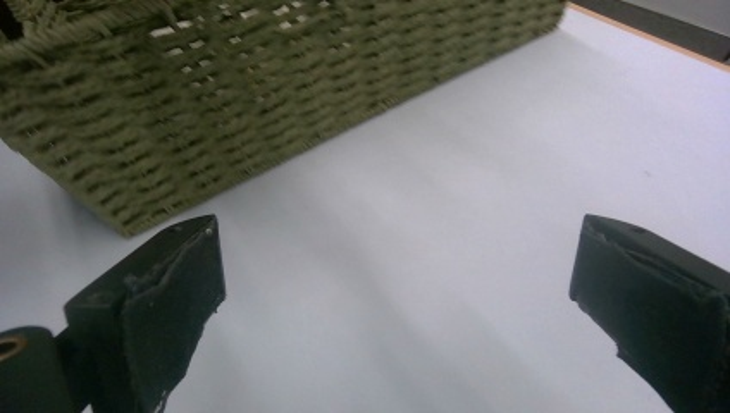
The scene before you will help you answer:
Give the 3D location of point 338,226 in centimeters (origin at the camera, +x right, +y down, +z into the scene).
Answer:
(-1.5, 1.2, 22.3)

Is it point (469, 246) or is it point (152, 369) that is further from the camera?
point (469, 246)

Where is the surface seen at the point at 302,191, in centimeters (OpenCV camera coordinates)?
(-4.0, -0.9, 24.0)

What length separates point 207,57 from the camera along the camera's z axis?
179mm

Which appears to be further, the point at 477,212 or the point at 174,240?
the point at 477,212

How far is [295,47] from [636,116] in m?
0.231

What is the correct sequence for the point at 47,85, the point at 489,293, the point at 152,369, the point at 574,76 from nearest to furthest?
the point at 152,369 < the point at 47,85 < the point at 489,293 < the point at 574,76

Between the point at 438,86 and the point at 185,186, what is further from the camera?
the point at 438,86

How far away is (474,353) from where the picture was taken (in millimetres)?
176

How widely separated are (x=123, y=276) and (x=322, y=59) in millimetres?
180

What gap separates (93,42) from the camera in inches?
5.93

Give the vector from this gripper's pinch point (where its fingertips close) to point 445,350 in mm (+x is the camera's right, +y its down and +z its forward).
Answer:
(30, 62, 66)

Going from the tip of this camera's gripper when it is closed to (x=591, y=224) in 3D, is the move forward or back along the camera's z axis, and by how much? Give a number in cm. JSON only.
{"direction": "back", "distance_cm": 3.0}

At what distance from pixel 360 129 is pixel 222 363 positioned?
0.171 meters

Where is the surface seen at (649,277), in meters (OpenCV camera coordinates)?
(0.053, 0.013, 0.068)

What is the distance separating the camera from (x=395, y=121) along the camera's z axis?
27.0 centimetres

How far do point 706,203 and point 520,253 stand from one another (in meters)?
0.112

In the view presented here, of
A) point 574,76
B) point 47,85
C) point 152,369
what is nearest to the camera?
point 152,369

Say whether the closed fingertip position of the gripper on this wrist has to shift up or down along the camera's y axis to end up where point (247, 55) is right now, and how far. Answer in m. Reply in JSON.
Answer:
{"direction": "up", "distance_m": 0.083}

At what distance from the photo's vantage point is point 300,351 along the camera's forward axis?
184mm

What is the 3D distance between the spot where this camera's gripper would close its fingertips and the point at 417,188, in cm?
12.6

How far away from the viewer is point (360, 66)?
0.234 meters

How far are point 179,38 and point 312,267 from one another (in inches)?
5.09

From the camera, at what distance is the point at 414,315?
0.189m

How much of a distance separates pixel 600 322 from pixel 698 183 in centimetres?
20.3

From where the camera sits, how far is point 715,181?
0.218 m

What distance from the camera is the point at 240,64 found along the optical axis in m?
0.189
